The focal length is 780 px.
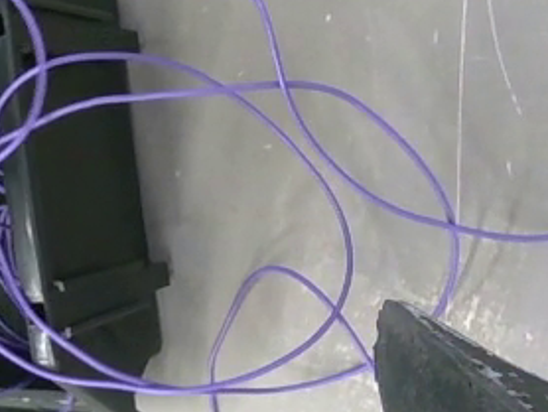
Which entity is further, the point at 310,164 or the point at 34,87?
the point at 310,164

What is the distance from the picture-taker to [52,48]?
0.801 ft

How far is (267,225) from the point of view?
28.3cm

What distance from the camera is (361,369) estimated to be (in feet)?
0.90

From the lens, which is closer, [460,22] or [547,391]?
[547,391]

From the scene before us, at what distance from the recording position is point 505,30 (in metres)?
0.25

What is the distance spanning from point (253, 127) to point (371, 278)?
0.224ft

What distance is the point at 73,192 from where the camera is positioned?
0.832 ft

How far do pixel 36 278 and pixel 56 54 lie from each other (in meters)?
0.07

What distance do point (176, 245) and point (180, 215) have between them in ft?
0.04

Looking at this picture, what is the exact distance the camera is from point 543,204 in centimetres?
24.7

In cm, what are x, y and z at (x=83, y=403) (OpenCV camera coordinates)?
(-6.8, 7.0, 26.9)

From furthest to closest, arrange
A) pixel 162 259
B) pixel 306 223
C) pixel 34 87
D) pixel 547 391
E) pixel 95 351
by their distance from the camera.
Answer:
pixel 162 259 → pixel 306 223 → pixel 95 351 → pixel 34 87 → pixel 547 391

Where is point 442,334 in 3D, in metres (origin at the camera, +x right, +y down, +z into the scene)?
(0.026, 0.020, 0.127)

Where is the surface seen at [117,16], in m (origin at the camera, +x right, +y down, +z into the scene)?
(-0.059, -0.071, 0.286)

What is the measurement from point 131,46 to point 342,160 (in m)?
0.09

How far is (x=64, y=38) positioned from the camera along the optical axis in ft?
0.82

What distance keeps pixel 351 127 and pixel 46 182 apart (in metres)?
0.10

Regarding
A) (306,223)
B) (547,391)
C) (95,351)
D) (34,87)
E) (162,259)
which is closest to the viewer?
(547,391)

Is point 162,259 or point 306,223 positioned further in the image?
point 162,259

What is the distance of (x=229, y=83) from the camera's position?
28.5 cm

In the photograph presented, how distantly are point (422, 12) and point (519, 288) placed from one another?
0.304ft

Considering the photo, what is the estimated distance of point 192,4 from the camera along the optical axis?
0.945ft
